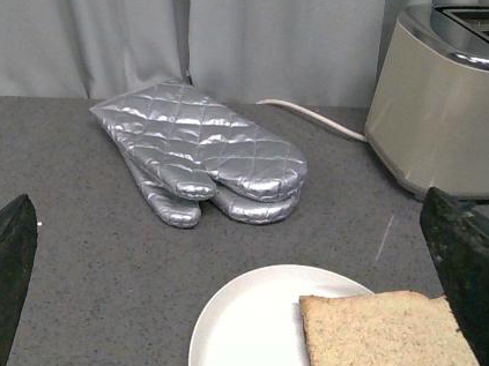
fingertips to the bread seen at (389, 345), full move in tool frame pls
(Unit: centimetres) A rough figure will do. The gripper should go 15 centimetres to the right, 26 centimetres down and 14 centimetres forward.
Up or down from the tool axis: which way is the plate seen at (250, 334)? For pointing at the plate seen at (250, 334), the required vertical shift in the gripper's frame is down.
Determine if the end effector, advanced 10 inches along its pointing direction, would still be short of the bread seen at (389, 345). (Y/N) N
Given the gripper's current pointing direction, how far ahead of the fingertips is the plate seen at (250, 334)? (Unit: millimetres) 159 millimetres in the pointing direction.
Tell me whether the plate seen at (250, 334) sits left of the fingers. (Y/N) N
